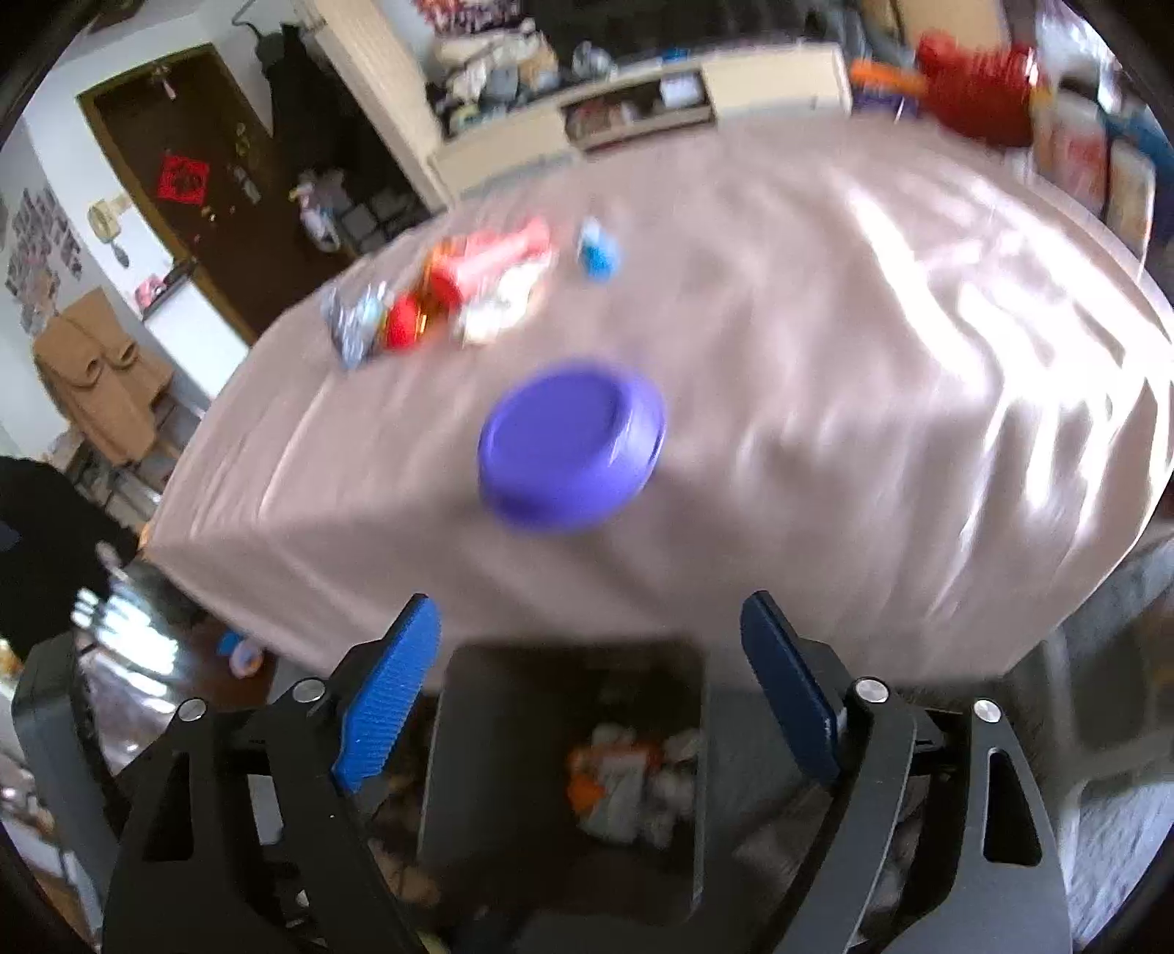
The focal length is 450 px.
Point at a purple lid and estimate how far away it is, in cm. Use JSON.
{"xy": [569, 448], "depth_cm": 15.4}
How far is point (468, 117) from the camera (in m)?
1.268
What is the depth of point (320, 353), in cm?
39.0
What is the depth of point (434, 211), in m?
1.399
